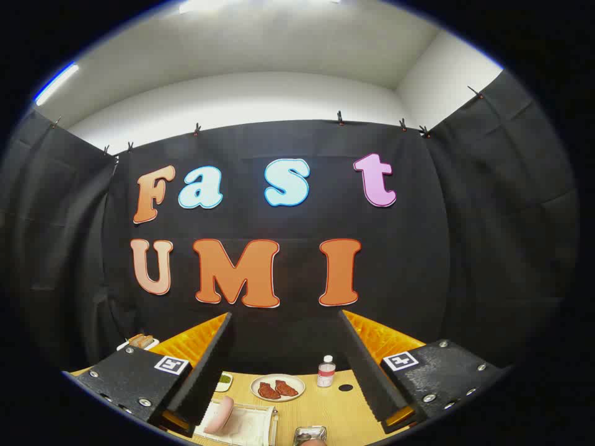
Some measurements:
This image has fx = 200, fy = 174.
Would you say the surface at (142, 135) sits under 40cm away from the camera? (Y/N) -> N.
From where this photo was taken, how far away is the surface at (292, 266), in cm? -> About 69.4cm.
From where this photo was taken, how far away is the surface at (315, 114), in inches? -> It's about 39.2in away.
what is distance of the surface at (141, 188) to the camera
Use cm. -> Looks like 80.8cm.
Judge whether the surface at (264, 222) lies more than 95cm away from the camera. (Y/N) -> N.
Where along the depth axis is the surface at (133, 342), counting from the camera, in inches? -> About 15.8in from the camera.
